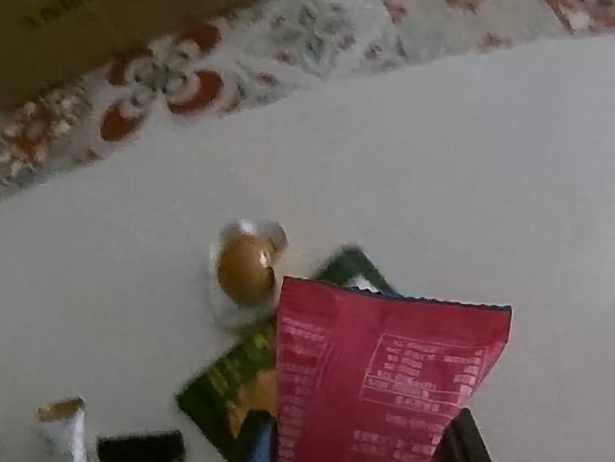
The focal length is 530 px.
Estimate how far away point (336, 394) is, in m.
0.111
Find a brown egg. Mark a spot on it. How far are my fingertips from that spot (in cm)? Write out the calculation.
Where the fingertips would meet: pixel (362, 427), depth ≈ 12.9 cm
Brown egg: pixel (247, 256), depth ≈ 20.0 cm
Ahead = object depth - fingertip depth = 20.0 - 12.9 = 7.1 cm
Right of the fingertips ≈ -4.4 cm
Down from the fingertips ≈ -4.6 cm
Distance = √(ahead² + right² + down²) = √(7.1² + (-4.4)² + (-4.6)²) = 9.5 cm
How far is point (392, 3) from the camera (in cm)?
27.5
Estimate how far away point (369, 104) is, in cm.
24.2
